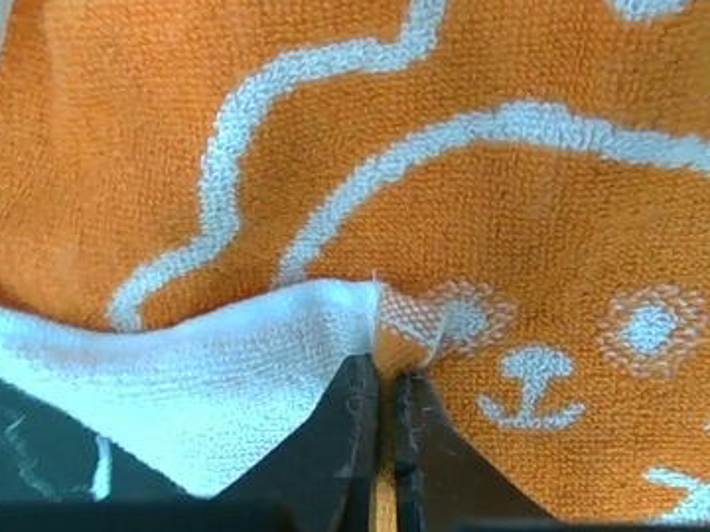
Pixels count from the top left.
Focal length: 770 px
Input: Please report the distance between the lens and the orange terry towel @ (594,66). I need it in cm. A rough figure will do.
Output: 12cm
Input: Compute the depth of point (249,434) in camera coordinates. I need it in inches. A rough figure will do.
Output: 6in
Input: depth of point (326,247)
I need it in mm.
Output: 138mm
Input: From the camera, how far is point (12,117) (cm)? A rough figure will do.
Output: 14cm
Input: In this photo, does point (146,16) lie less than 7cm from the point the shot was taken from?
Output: No
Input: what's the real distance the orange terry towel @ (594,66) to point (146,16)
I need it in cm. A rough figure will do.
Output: 7cm
